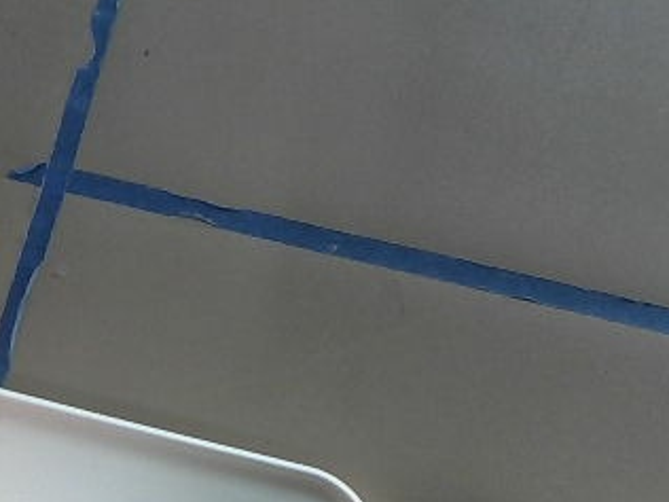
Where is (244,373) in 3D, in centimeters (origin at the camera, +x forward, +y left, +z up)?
(38.2, 3.5, -4.8)

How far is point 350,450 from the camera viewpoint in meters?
0.370

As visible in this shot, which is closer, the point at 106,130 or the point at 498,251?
the point at 498,251

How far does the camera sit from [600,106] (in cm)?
38.6

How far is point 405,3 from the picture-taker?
0.406m

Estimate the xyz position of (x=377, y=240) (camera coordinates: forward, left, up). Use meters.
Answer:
(0.387, -0.017, 0.004)

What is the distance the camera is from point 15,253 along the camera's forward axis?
15.92 inches

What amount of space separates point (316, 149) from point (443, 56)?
0.063 metres

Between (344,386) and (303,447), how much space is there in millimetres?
28

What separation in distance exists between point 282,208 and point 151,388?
0.284 ft

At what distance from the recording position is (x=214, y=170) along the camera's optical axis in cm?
40.1

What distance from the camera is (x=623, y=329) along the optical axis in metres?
0.366

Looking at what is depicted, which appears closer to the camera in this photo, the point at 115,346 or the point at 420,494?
the point at 420,494

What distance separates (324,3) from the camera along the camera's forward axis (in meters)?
0.410

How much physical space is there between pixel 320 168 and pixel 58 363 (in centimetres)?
12.7

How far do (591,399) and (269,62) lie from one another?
18.5 cm

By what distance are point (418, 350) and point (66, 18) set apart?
0.198 metres

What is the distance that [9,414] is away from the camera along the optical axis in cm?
38.6

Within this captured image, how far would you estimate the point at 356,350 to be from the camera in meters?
0.378

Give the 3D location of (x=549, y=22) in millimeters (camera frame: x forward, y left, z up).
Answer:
(396, -86, 91)

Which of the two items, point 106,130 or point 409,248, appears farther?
point 106,130
